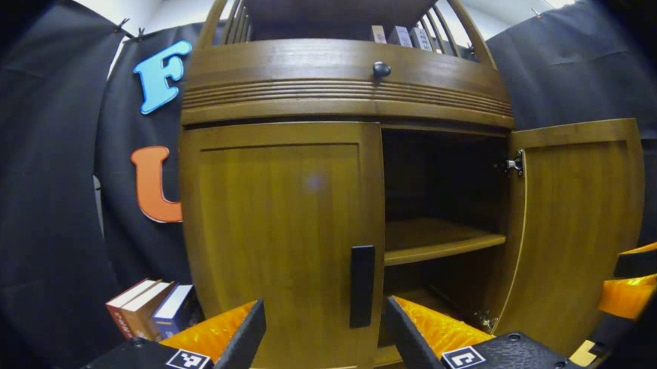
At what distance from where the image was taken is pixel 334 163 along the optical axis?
30.4cm

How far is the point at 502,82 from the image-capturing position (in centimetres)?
33.5

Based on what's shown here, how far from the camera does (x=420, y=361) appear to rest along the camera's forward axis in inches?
2.89

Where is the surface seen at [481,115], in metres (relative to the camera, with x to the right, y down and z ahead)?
(0.251, -0.132, 0.323)

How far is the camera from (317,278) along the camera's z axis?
30.9cm

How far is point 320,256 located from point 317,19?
29.65 inches

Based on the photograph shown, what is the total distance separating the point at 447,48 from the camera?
507mm

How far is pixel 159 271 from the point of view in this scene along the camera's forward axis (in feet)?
2.122

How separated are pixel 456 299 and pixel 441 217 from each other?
0.260 meters

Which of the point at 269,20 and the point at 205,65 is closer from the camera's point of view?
the point at 205,65

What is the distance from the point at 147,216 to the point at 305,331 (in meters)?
0.682

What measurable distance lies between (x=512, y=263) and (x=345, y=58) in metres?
0.488

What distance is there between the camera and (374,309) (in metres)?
0.324

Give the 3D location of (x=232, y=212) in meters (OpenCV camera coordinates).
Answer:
(-0.123, 0.040, 0.288)

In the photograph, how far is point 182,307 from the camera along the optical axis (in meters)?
0.313

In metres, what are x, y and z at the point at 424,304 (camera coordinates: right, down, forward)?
(0.270, 0.377, 0.553)

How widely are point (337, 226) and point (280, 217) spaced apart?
2.97 inches

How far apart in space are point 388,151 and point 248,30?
0.605 meters

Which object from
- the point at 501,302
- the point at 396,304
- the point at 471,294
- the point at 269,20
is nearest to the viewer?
the point at 396,304

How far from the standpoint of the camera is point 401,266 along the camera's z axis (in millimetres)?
675

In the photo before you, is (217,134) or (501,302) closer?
(217,134)

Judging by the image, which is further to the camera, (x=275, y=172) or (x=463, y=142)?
(x=463, y=142)

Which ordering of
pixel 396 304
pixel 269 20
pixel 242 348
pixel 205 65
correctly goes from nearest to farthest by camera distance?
pixel 242 348 < pixel 396 304 < pixel 205 65 < pixel 269 20
